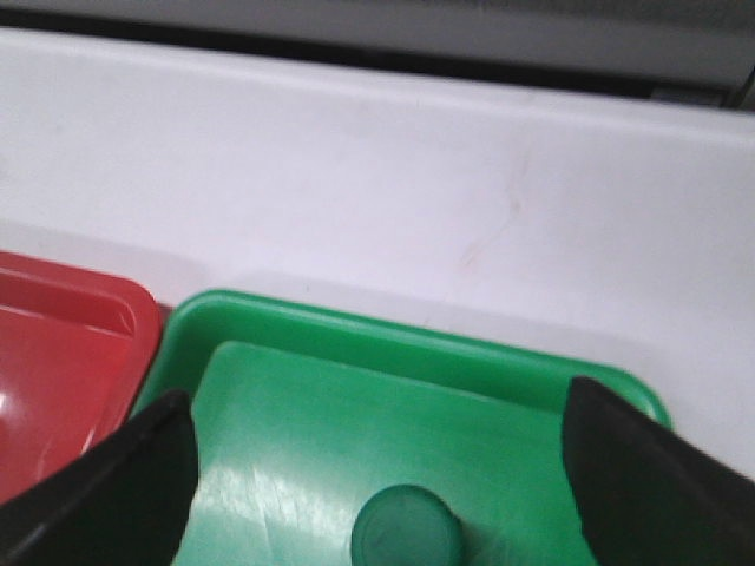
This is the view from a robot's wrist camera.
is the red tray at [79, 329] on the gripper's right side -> no
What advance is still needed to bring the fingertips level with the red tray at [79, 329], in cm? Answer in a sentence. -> Measured along the approach axis, the fingertips are short of the red tray at [79, 329] by 20.3 cm.
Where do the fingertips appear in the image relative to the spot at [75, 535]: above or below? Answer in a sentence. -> In the image, the fingertips are above the spot at [75, 535].
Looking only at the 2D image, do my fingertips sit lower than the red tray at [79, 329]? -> Yes.
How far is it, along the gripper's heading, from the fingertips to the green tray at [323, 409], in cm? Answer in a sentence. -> The forward distance from the fingertips along the tool axis to the green tray at [323, 409] is 16.0 cm.
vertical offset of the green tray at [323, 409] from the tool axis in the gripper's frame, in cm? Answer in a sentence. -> The gripper's vertical error to the green tray at [323, 409], expressed in its own frame, is 10.4 cm down.
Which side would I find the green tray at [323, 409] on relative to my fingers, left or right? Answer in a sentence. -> With the gripper as reference, the green tray at [323, 409] sits to the left.
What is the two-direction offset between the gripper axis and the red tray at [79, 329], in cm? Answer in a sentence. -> The alignment correction needed for the red tray at [79, 329] in the gripper's frame is 17.0 cm left and 7.7 cm down.
